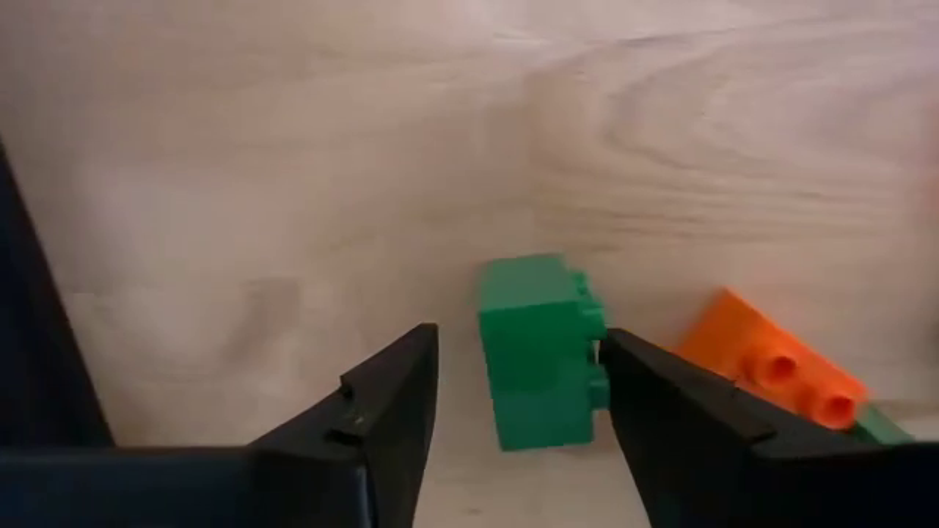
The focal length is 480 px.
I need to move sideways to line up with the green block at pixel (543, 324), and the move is 3 mm to the right.
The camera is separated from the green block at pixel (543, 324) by 91 mm.
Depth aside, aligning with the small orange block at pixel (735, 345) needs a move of 51 mm to the right and 0 mm up.
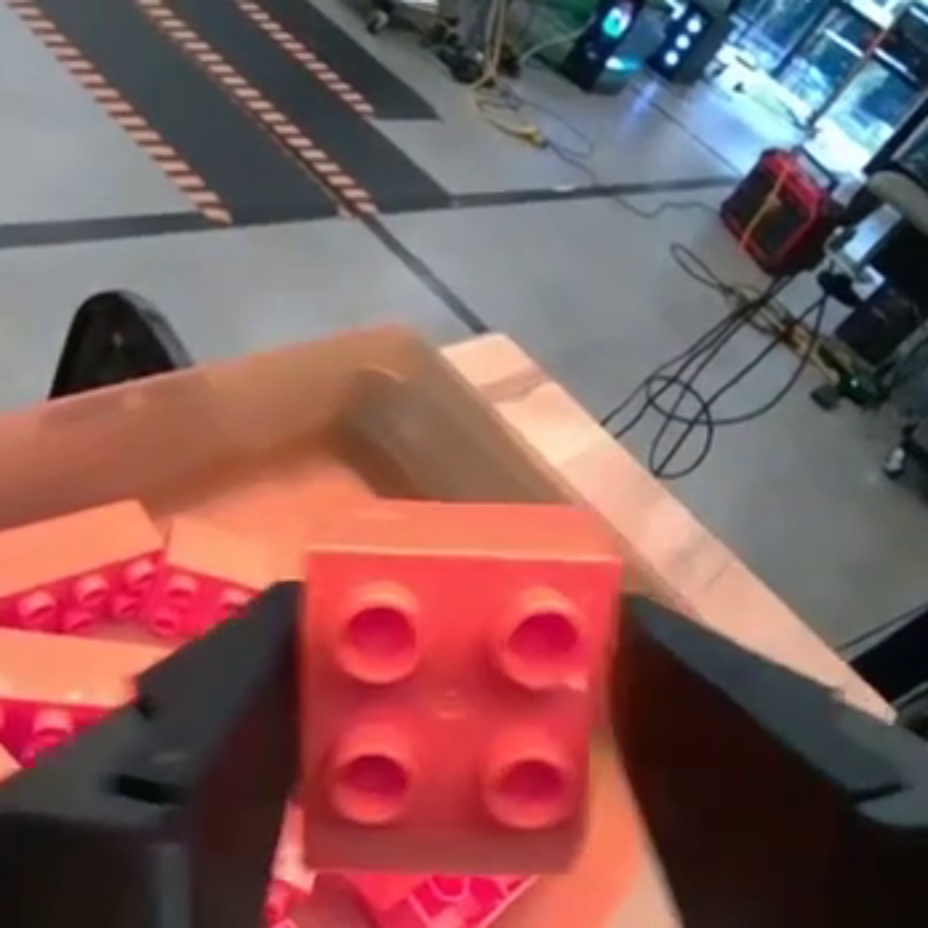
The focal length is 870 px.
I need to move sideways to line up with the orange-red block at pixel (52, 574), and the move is 96 mm to the left.
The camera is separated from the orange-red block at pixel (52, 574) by 222 mm.
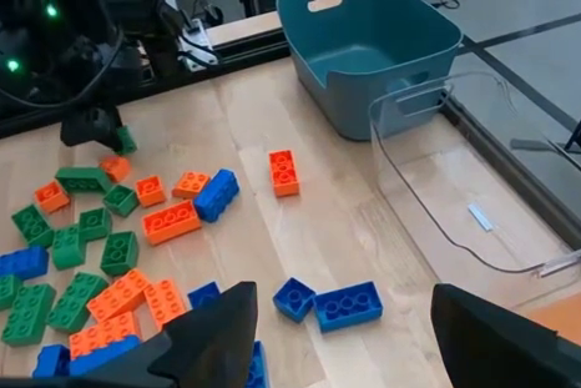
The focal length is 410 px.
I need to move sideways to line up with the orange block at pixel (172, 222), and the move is 178 mm to the left.
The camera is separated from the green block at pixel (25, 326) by 416 mm.
